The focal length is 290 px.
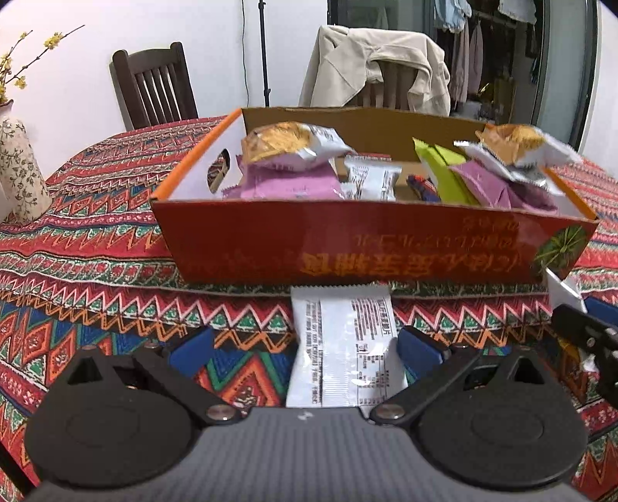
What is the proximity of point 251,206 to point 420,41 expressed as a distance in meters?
1.113

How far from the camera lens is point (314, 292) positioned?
0.179m

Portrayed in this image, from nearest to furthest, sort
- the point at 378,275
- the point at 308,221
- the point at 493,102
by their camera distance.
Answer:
the point at 308,221
the point at 378,275
the point at 493,102

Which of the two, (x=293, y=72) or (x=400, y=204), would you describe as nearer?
(x=400, y=204)

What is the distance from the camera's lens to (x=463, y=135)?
1.029 ft

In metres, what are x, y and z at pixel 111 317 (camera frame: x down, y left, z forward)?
(0.044, 0.141, 0.171)

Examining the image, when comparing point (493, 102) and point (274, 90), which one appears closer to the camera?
point (274, 90)

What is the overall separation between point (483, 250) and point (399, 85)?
1042 millimetres

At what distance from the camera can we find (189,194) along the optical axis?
194 mm

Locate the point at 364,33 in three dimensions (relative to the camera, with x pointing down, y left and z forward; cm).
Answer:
(-82.5, -21.5, 81.8)

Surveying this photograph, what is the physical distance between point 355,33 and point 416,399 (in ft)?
3.795

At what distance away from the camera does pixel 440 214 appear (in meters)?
0.142

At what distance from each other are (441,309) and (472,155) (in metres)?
0.120

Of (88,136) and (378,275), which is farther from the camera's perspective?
(88,136)

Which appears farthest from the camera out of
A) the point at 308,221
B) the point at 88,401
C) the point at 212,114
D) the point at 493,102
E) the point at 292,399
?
the point at 493,102

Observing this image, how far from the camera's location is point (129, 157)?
414mm

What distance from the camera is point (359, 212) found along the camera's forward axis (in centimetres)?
14.5

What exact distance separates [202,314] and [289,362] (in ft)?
0.216

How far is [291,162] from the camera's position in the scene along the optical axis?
0.579ft

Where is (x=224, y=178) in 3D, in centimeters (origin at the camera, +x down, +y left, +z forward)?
(-7.6, 7.9, 26.7)

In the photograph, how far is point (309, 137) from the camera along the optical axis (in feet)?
0.603

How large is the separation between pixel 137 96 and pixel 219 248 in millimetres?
739

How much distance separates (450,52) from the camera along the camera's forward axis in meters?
2.185
